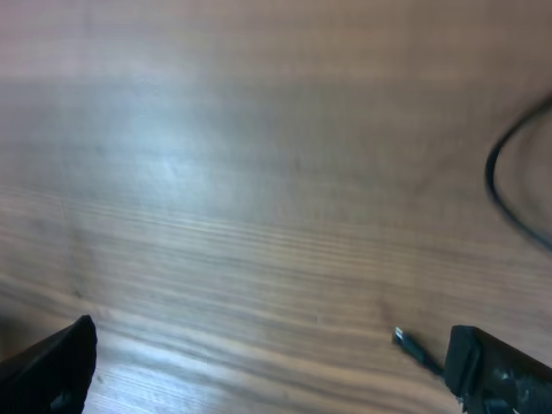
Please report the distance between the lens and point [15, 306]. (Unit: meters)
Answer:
0.378 metres
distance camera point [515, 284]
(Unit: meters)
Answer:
0.247 metres
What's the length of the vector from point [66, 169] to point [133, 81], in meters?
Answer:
0.114 metres
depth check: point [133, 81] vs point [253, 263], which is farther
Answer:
point [133, 81]
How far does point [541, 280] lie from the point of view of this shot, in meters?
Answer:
0.242 metres
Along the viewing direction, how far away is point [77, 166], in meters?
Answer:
0.372 metres
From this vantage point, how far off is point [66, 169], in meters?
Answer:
0.376 metres
